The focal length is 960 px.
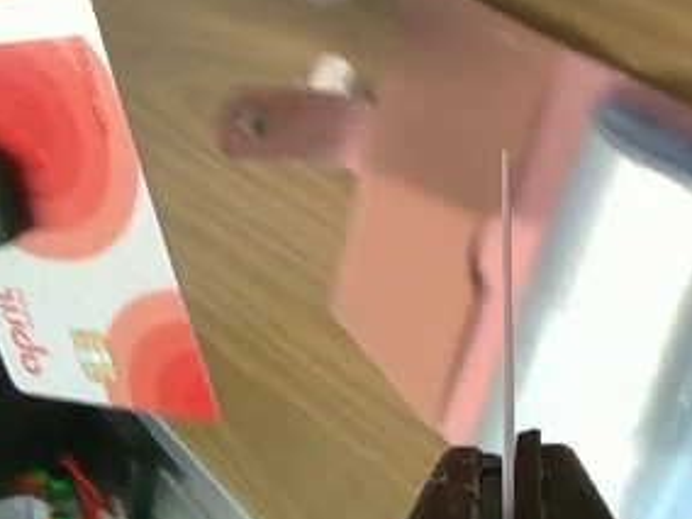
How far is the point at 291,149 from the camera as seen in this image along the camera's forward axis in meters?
0.28

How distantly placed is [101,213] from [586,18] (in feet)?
0.36

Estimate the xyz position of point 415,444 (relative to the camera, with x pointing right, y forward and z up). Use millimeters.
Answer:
(20, 267, -50)

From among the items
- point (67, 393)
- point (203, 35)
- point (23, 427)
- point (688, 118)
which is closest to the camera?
point (688, 118)

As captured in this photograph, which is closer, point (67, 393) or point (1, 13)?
point (1, 13)

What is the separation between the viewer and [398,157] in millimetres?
264

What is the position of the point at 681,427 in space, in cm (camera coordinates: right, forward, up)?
(6.2, 17.3, -3.2)

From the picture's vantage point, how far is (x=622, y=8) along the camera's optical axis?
0.20 m

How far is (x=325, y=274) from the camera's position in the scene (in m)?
0.30

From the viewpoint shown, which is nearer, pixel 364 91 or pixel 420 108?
pixel 420 108

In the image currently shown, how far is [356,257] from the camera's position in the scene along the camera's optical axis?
0.28m

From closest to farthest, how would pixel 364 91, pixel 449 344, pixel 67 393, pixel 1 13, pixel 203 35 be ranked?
1. pixel 1 13
2. pixel 67 393
3. pixel 449 344
4. pixel 364 91
5. pixel 203 35

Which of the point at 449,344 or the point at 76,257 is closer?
the point at 76,257

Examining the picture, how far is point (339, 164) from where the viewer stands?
0.948ft

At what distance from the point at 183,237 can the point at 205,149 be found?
38 mm

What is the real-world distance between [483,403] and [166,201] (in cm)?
20.7

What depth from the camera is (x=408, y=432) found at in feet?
0.89

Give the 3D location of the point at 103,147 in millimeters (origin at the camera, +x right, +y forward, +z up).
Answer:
(-40, 165, 19)

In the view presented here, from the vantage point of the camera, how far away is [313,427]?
0.31 metres

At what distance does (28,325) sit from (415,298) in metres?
0.10

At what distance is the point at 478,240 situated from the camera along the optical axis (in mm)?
237

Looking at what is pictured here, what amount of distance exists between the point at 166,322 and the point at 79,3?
58 mm

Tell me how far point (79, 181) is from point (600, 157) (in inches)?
3.80
